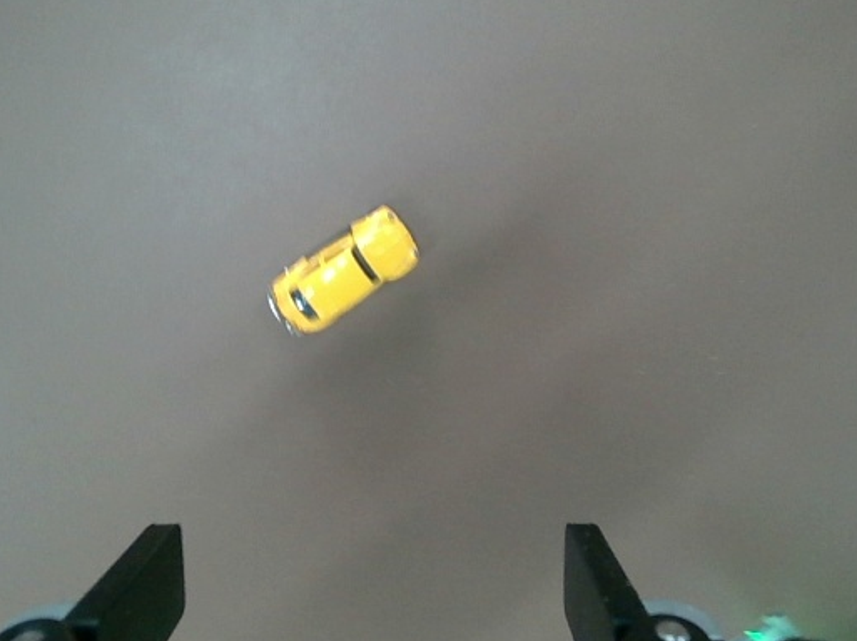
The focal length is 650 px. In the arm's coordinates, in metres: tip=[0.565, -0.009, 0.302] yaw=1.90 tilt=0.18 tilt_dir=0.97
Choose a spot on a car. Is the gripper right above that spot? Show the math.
Car: pixel (346, 269)
Where the gripper would land: (353, 284)
Offset right in the image: about -0.005 m
Offset up in the image: about 0.011 m
Image right, in the arm's axes = (cos(yaw), sin(yaw)) = (cos(1.90), sin(1.90)) = (-0.323, 0.946)
Image up, in the arm's axes = (-sin(yaw), cos(yaw)) = (-0.946, -0.323)
Move = offset right * image right + offset up * image up = -0.005 * (-0.323, 0.946) + 0.011 * (-0.946, -0.323) = (-0.009, -0.008) m
New position = tip + move = (0.565, -0.009) + (-0.009, -0.008) = (0.556, -0.017) m
Length of the move = sqrt((-0.009)^2 + (-0.008)^2) = 0.012 m
Lined up (within 0.02 m)? 0.012 < 0.02, so yes
